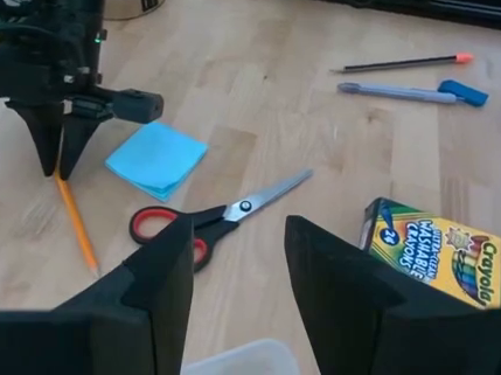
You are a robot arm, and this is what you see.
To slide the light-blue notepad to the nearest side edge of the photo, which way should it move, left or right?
left
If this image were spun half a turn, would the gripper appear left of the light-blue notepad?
yes
